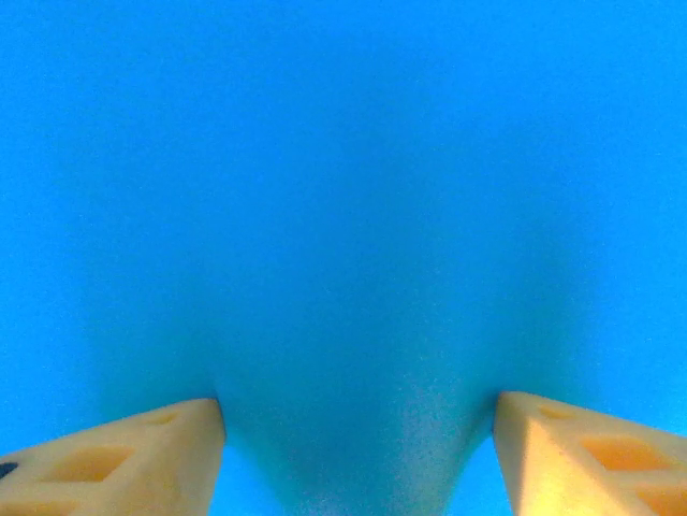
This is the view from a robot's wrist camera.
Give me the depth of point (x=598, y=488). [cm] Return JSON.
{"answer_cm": 5.5}
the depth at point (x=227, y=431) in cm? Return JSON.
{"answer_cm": 9.3}
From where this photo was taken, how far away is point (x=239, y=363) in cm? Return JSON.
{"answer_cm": 8.7}
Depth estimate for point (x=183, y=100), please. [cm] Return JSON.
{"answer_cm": 7.0}
